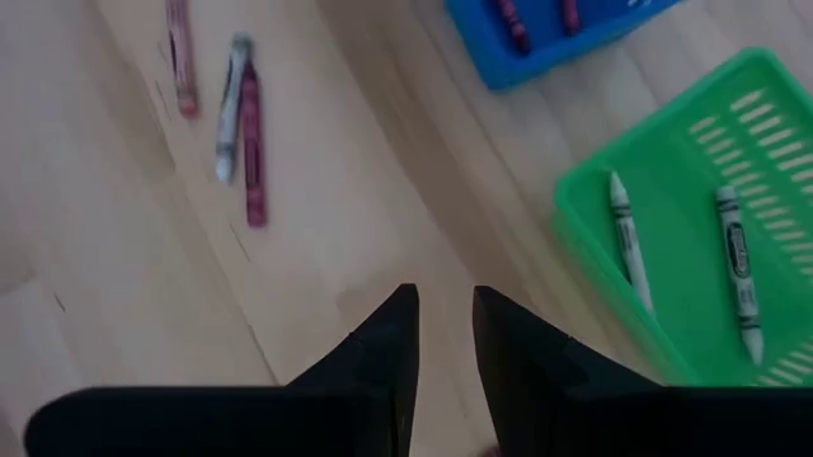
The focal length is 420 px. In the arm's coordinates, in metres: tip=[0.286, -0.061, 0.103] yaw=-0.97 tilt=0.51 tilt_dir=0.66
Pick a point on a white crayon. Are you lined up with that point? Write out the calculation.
White crayon: at (738, 262)
Spot straight below the gripper: (436, 297)
Error right in the picture: about 0.156 m
Error up in the picture: about 0.018 m
Picture right, in the arm's axes = (cos(yaw), sin(yaw)) = (cos(-0.97), sin(-0.97)) = (0.565, -0.825)
Picture up, in the arm's axes = (-sin(yaw), cos(yaw)) = (0.825, 0.565)
Move = error right * picture right + error up * picture up = 0.156 * (0.565, -0.825) + 0.018 * (0.825, 0.565) = (0.103, -0.119) m
New position = tip + move = (0.286, -0.061) + (0.103, -0.119) = (0.389, -0.180) m
Distance to move = sqrt(0.103^2 + (-0.119)^2) = 0.157 m
Lined up (within 0.02 m)? 0.157 >= 0.02, so no
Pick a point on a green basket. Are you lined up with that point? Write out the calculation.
Green basket: at (729, 135)
Spot straight below the gripper: (436, 297)
Error right in the picture: about 0.146 m
Error up in the picture: about 0.080 m
Picture right, in the arm's axes = (cos(yaw), sin(yaw)) = (cos(-0.97), sin(-0.97)) = (0.565, -0.825)
Picture up, in the arm's axes = (-sin(yaw), cos(yaw)) = (0.825, 0.565)
Move = error right * picture right + error up * picture up = 0.146 * (0.565, -0.825) + 0.080 * (0.825, 0.565) = (0.148, -0.075) m
New position = tip + move = (0.286, -0.061) + (0.148, -0.075) = (0.434, -0.136) m
Distance to move = sqrt(0.148^2 + (-0.075)^2) = 0.166 m
Lined up (within 0.02 m)? 0.166 >= 0.02, so no
